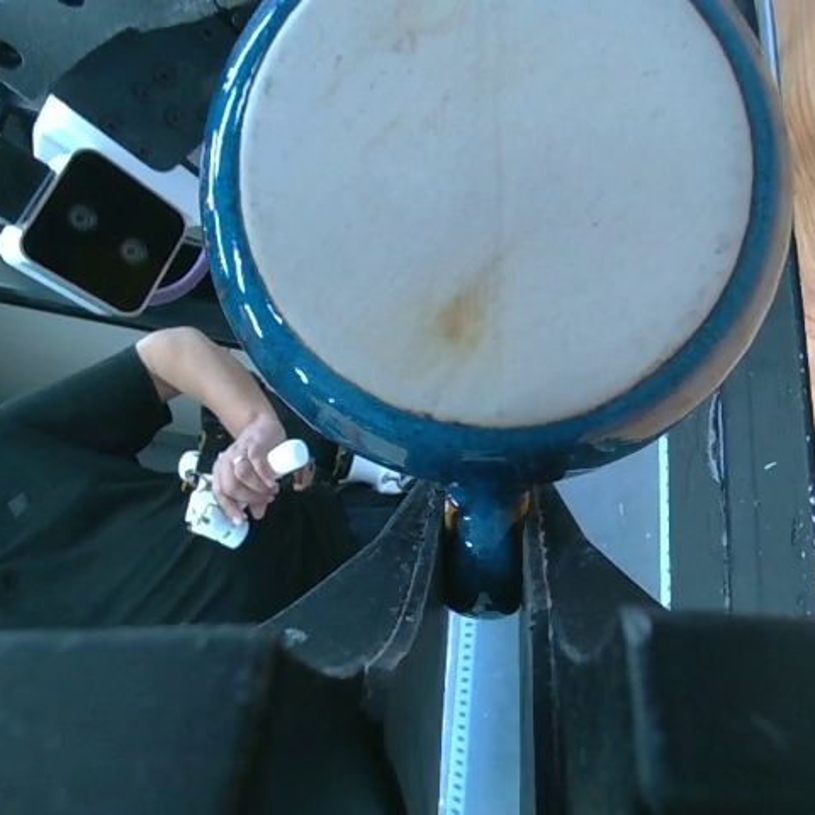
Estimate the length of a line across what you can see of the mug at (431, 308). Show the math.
True size ≈ 6.7 cm
Edge pixels: (223, 308), (766, 308)
Size in the image = 766 − 223 = 543 px
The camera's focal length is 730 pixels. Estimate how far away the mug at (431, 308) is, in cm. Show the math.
Depth = focal length × true size ÷ size in the image = 730 × 6.7 ÷ 543 = 9.0 cm
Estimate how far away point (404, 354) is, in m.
0.086
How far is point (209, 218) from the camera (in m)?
0.089
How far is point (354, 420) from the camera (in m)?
0.089
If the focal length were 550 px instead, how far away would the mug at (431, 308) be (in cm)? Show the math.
Depth = focal length × true size ÷ size in the image = 550 × 6.7 ÷ 543 = 6.8 cm
